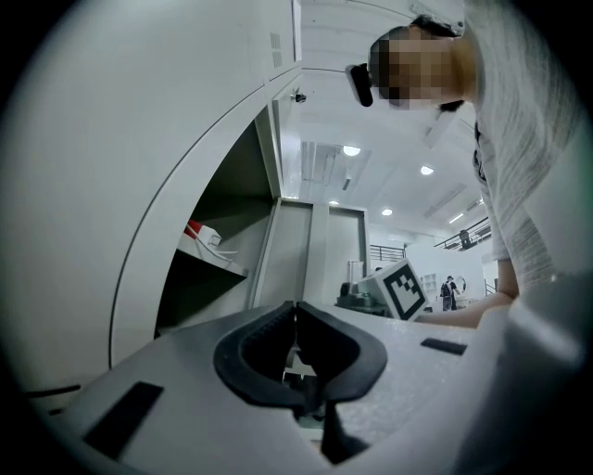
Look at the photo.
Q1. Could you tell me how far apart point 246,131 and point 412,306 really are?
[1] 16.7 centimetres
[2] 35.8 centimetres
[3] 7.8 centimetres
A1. [2] 35.8 centimetres

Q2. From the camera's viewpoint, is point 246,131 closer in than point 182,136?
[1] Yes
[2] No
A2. [2] No

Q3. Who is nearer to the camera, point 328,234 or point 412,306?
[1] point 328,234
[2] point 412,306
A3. [2] point 412,306

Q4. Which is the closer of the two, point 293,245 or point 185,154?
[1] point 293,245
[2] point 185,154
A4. [2] point 185,154

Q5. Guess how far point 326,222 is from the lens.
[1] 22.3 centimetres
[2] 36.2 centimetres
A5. [2] 36.2 centimetres

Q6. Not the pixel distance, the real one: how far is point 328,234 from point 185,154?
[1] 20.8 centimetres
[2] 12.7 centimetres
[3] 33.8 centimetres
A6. [3] 33.8 centimetres

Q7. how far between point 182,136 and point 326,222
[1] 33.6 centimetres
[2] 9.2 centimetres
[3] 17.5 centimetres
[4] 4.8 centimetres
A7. [1] 33.6 centimetres

